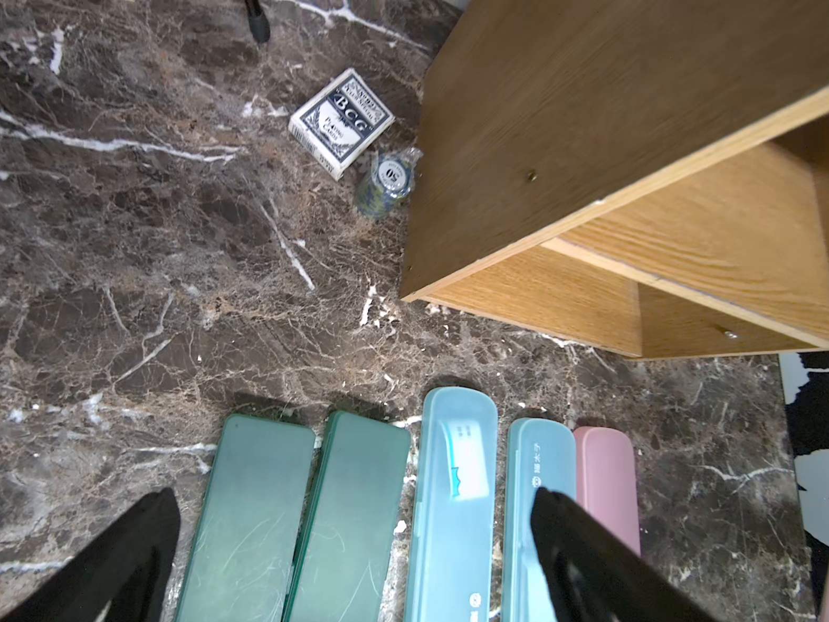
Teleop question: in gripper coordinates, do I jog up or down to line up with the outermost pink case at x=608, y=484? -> Down.
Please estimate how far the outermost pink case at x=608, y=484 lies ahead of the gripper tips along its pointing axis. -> Approximately 18.6 cm.
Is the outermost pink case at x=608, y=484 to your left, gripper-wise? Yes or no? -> no
